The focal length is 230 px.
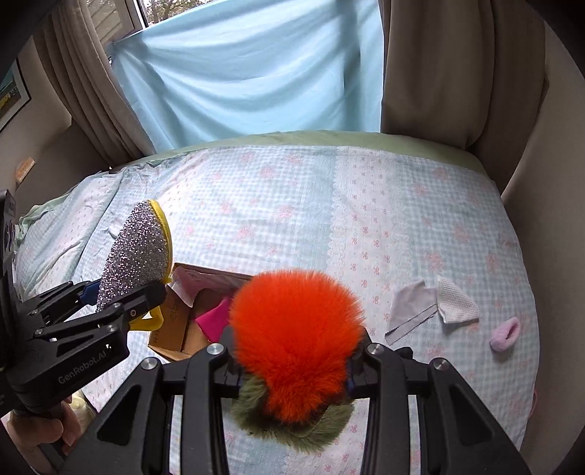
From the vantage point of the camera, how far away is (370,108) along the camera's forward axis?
0.748m

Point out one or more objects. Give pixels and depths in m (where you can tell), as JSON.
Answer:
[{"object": "cloths", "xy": [431, 303], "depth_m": 0.353}, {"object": "bed", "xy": [293, 205], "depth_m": 0.531}, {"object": "orange pom-pom", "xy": [293, 336], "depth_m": 0.082}, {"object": "pink scrunchie", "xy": [506, 334]}]

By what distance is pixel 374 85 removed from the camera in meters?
0.655

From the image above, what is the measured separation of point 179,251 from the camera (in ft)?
1.721

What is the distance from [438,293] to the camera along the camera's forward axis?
1.116 feet

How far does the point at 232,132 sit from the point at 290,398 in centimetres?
114.1

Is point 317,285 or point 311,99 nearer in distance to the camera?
point 317,285

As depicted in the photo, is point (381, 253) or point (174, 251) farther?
point (174, 251)

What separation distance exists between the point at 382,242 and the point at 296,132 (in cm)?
50.4

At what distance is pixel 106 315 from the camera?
3.67 inches

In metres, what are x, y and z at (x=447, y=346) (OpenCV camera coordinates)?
(0.281, 0.178, 0.307)

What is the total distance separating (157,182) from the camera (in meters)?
0.714

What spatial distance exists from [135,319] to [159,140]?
1.289 metres

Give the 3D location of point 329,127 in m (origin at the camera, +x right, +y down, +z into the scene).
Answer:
(0.164, -0.541, 0.886)

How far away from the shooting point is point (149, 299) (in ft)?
0.437

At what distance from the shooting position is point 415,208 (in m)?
0.463

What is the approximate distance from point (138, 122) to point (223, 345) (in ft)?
4.069

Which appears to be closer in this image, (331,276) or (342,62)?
(331,276)
